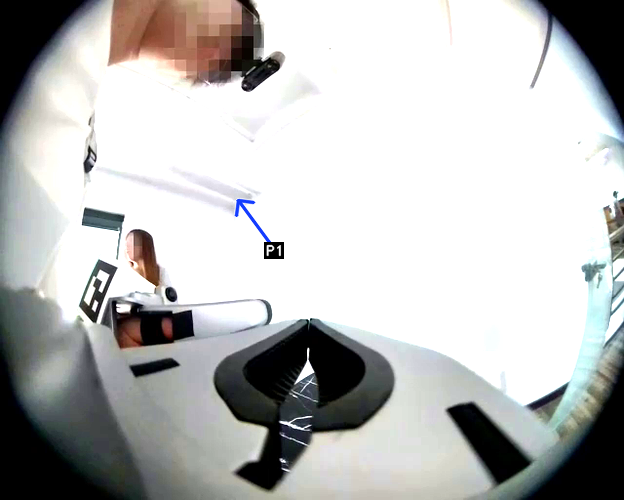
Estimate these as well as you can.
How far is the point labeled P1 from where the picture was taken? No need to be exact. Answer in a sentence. From the lens, the point labeled P1 is about 143 centimeters away.
